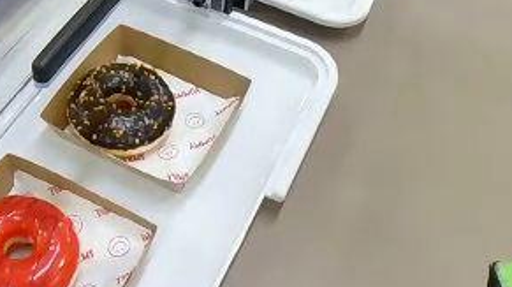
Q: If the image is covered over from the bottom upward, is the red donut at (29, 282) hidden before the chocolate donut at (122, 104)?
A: Yes.
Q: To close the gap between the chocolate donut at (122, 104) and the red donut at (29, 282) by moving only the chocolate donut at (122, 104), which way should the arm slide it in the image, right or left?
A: Left.
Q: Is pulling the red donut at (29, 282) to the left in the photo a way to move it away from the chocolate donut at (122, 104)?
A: Yes.
